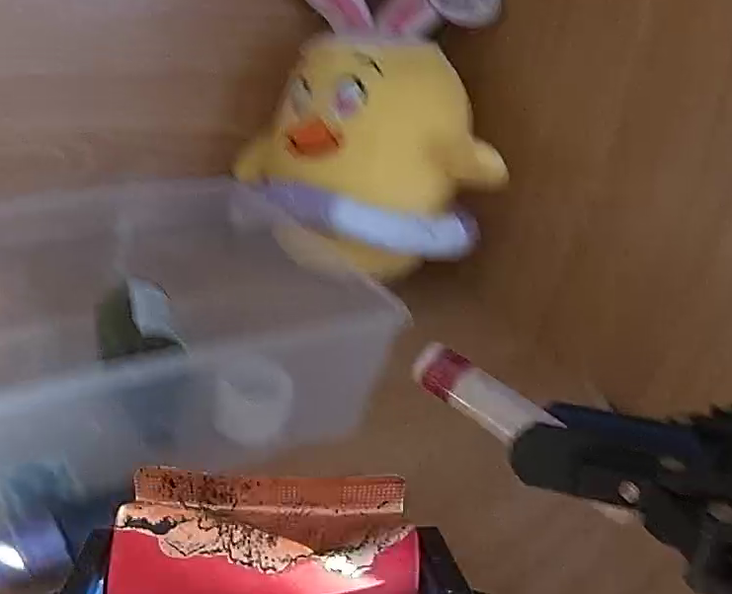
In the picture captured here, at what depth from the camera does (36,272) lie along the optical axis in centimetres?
30.2

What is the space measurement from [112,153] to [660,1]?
0.387 meters

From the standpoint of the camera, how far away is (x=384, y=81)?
372mm

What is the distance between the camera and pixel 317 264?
0.307 metres

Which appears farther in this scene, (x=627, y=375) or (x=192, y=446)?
(x=627, y=375)

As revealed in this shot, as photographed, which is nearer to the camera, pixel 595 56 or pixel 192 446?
pixel 192 446

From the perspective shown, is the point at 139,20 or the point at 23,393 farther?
the point at 139,20

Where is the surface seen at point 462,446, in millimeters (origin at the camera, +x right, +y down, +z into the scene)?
(53, 78, 315)

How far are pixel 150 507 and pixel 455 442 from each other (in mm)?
241

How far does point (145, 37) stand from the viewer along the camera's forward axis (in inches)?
14.96

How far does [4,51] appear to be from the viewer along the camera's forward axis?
320 millimetres

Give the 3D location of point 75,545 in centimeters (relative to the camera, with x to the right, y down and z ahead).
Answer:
(-10.1, 8.6, 18.3)

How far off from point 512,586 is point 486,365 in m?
0.173

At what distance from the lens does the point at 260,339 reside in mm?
222

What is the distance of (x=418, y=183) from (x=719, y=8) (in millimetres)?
229

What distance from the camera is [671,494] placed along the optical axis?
0.436 ft

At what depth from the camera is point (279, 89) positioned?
46.9cm

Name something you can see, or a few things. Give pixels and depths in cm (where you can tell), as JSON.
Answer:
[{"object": "desk", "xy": [613, 305], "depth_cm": 38.3}, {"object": "blurred clear bin", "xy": [317, 344]}]
